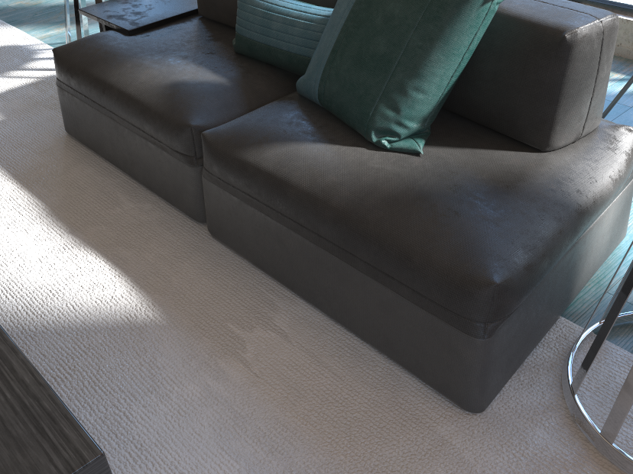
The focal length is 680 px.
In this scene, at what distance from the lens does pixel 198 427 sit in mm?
1521

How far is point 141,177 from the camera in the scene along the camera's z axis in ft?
7.74

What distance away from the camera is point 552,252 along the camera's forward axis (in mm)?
1507

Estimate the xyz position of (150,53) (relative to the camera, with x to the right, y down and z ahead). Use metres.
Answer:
(-0.59, -0.65, 2.38)

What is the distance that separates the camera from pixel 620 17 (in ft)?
10.0

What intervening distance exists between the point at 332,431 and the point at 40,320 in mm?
880

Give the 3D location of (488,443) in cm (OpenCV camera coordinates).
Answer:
(37, 45, 147)

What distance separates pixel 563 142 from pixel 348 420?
89 cm

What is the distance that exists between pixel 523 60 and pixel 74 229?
145 centimetres

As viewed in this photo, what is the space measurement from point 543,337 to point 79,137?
188 cm

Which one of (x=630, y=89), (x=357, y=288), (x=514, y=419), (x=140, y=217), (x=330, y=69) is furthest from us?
(x=630, y=89)

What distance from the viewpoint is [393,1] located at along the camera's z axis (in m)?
1.70

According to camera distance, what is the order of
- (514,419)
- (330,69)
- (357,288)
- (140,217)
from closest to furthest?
(514,419) < (357,288) < (330,69) < (140,217)

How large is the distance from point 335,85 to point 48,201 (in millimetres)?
1150

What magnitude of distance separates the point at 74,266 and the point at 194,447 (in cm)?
81

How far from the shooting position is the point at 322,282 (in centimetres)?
175

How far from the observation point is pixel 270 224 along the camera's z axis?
183 cm

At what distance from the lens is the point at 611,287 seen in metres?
1.87

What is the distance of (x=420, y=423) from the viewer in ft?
4.98

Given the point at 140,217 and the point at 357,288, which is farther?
the point at 140,217

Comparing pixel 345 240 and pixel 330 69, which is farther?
pixel 330 69

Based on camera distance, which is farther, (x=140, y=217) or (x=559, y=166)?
(x=140, y=217)

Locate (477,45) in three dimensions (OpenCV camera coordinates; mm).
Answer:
(398, -475, 1695)
